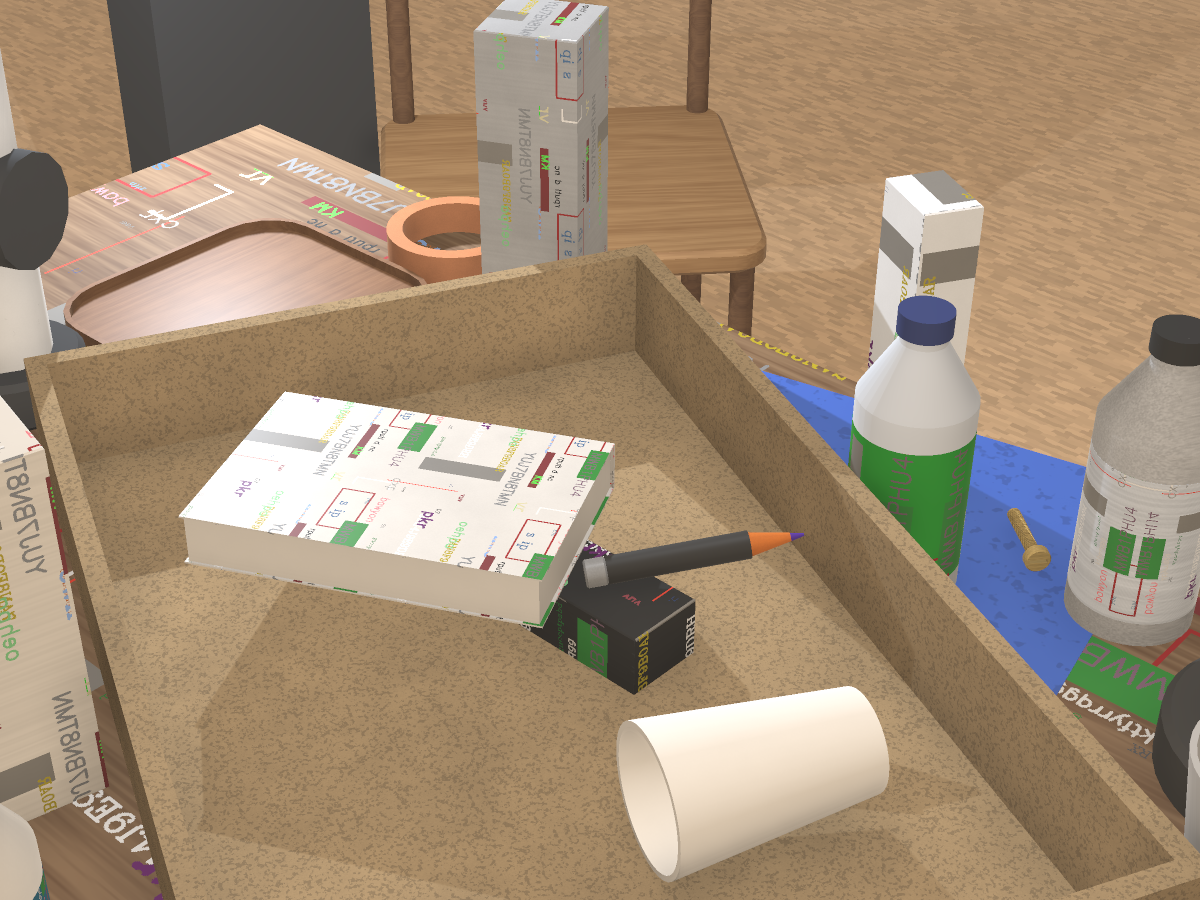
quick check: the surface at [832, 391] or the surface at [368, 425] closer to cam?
surface at [368, 425]

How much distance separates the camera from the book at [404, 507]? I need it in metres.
0.991

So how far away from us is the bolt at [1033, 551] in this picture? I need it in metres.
1.057

